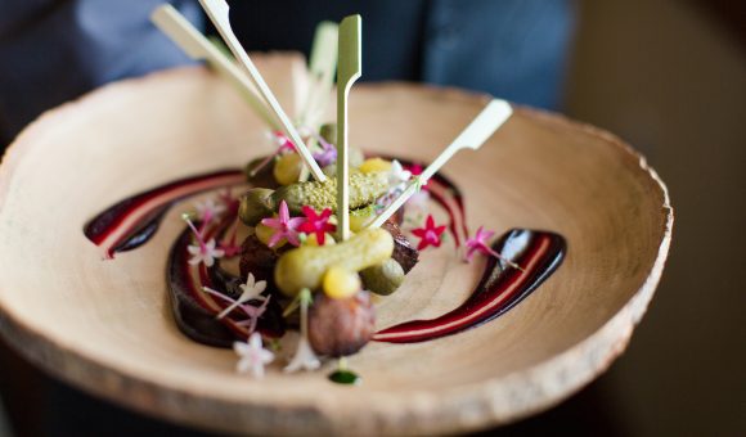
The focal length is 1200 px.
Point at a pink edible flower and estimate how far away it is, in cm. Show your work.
Position in the image: (484, 247)
Opposite edges: (467, 238), (522, 269)
Size in the image = √((522 − 467)² + (269 − 238)²) = 63 px
True size ≈ 2.5 cm
Distance = focal length × true size ÷ size in the image = 1200 × 2.5 ÷ 63 = 47.6 cm
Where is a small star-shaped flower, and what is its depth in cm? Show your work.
Position in the image: (246, 294)
Opposite edges: (216, 318), (265, 280)
Size in the image = √((265 − 216)² + (318 − 280)²) = 62 px
True size ≈ 2.2 cm
Distance = focal length × true size ÷ size in the image = 1200 × 2.2 ÷ 62 = 42.6 cm
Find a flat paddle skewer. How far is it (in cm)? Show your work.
Position in the image: (342, 95)
Opposite edges: (340, 239), (350, 16)
Size in the image = √((350 − 340)² + (239 − 16)²) = 223 px
True size ≈ 7.8 cm
Distance = focal length × true size ÷ size in the image = 1200 × 7.8 ÷ 223 = 42.0 cm
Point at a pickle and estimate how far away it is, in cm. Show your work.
Position in the image: (331, 256)
Opposite edges: (275, 278), (392, 239)
Size in the image = √((392 − 275)² + (278 − 239)²) = 123 px
True size ≈ 4.1 cm
Distance = focal length × true size ÷ size in the image = 1200 × 4.1 ÷ 123 = 40.0 cm
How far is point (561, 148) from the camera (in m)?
0.529
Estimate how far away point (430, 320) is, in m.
0.433
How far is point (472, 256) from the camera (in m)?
0.473
